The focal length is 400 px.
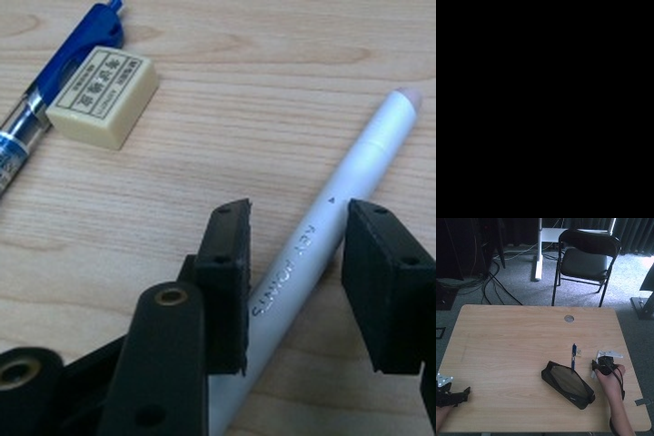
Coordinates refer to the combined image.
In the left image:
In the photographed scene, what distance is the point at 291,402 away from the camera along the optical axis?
0.308ft

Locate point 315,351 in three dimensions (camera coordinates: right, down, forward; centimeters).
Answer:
(2.5, 3.4, 9.8)

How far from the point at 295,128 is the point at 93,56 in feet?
0.237

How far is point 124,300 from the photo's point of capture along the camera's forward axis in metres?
0.110

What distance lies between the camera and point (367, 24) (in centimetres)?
15.3

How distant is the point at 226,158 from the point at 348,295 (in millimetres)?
58

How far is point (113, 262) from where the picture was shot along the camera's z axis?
11.6 centimetres

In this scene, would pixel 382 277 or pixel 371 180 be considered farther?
pixel 371 180

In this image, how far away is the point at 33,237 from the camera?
12.2cm

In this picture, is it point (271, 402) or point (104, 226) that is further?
point (104, 226)

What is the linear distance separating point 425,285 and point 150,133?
0.101 metres

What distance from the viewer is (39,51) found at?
0.161m

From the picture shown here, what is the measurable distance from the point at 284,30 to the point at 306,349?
12.3 centimetres

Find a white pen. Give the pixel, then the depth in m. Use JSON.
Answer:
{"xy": [329, 246], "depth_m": 0.104}

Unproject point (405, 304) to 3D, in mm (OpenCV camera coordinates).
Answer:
(34, 16, 68)

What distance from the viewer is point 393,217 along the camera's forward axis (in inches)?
3.23

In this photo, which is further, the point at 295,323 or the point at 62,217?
the point at 62,217

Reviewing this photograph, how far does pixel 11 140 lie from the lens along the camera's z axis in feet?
0.421
